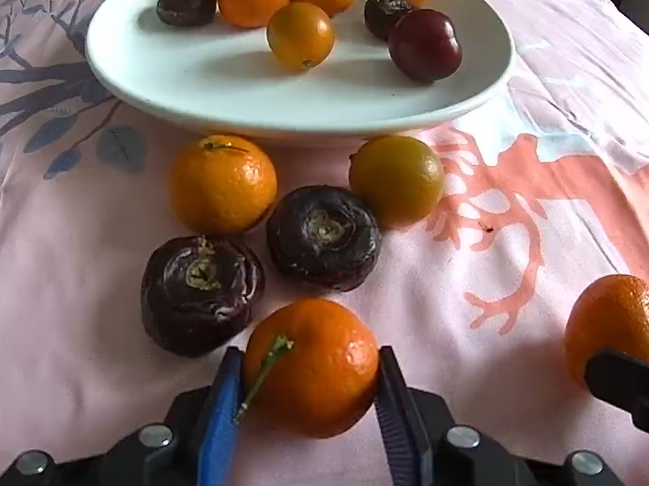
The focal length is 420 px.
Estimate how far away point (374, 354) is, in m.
0.112
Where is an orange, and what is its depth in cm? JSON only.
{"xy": [316, 388], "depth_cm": 10.3}
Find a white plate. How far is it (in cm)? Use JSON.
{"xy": [213, 77], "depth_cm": 21.5}
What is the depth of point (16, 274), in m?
0.152
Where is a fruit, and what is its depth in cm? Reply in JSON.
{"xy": [221, 177], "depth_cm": 14.4}
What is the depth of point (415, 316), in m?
0.151
